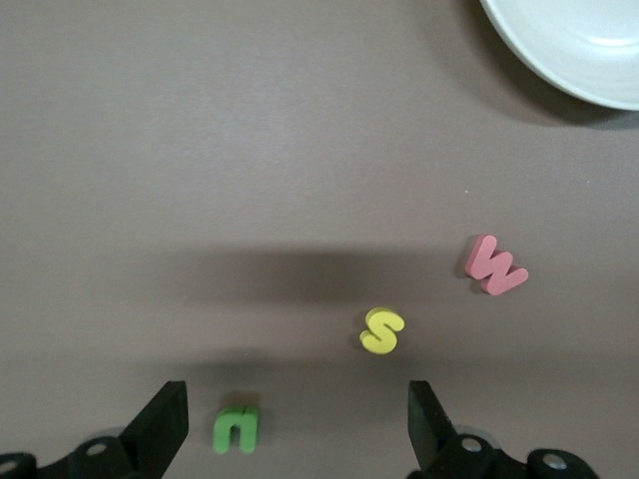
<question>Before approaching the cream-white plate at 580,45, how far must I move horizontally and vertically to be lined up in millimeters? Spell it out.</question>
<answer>right by one hundred forty-six millimetres, up by one hundred sixty-three millimetres</answer>
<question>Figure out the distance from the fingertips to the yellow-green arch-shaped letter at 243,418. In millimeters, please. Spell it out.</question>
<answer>sixty-eight millimetres</answer>
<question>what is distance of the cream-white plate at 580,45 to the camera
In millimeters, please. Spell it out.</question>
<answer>two hundred two millimetres</answer>
